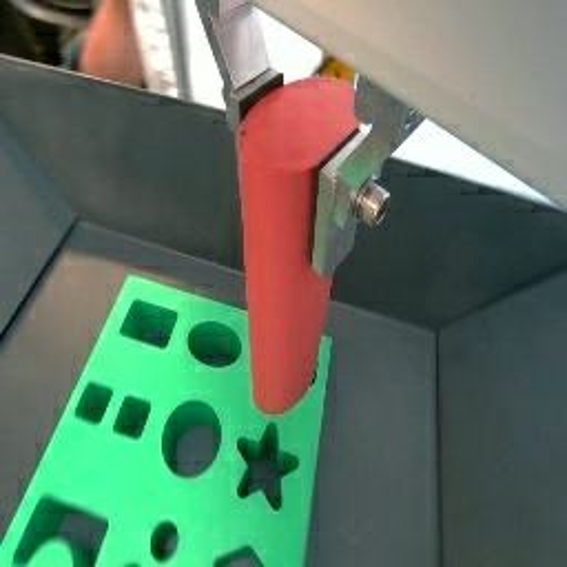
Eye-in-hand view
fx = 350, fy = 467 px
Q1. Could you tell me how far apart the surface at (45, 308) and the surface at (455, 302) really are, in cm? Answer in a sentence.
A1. In the real scene, the surface at (45, 308) and the surface at (455, 302) are separated by 48.8 cm, point to point.

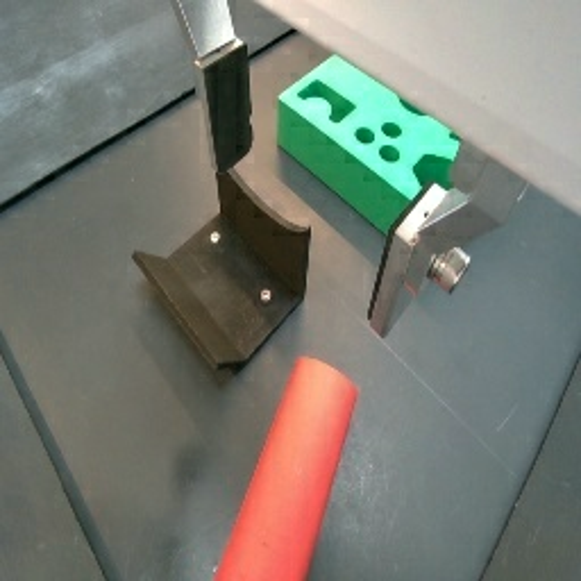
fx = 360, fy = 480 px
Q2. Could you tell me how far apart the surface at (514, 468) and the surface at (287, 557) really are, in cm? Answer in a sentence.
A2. In the real scene, the surface at (514, 468) and the surface at (287, 557) are separated by 19.0 cm, point to point.

